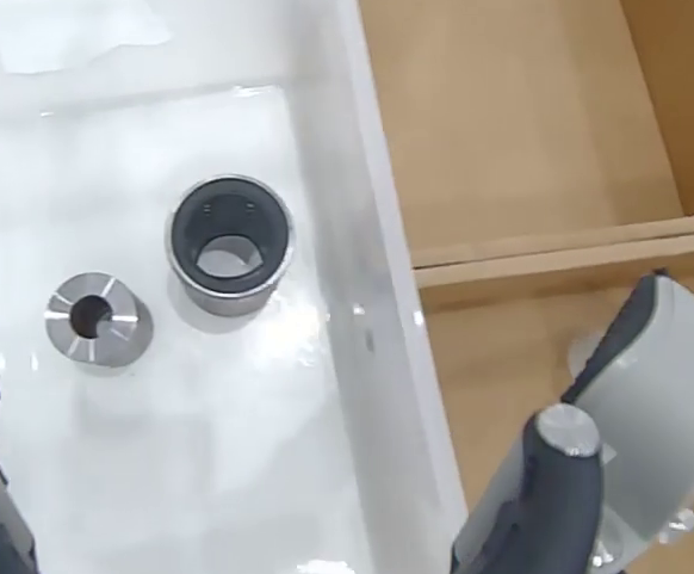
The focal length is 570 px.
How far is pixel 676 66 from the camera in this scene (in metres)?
0.326

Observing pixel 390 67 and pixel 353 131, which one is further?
pixel 390 67

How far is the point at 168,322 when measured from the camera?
28.0 centimetres

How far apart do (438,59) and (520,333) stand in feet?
0.524

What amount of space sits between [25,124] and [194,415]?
0.580 ft

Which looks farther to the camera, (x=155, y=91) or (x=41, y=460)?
(x=155, y=91)

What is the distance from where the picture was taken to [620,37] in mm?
349

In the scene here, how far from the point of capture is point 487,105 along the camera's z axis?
1.071 ft

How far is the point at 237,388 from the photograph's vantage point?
0.282 m

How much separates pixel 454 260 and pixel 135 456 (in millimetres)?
175

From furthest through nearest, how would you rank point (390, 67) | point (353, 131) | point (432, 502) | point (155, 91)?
point (390, 67), point (155, 91), point (353, 131), point (432, 502)

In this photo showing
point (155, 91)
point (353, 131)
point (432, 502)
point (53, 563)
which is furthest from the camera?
point (155, 91)

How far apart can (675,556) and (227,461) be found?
9.19 inches

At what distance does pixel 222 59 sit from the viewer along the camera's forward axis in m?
0.279

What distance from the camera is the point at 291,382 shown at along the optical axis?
287 millimetres

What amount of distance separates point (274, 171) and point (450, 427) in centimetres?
16.0

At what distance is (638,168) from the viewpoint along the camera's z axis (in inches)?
13.24

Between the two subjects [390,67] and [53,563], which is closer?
[53,563]

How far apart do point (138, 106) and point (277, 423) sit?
7.15 inches

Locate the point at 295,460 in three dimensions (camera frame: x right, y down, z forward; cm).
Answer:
(-2.7, 8.4, 28.2)

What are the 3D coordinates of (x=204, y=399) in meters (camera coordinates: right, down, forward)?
(-0.072, 0.055, 0.278)

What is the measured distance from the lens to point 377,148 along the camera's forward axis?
211 mm

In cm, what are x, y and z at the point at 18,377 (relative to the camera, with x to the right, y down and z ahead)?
(-16.1, 4.5, 26.3)
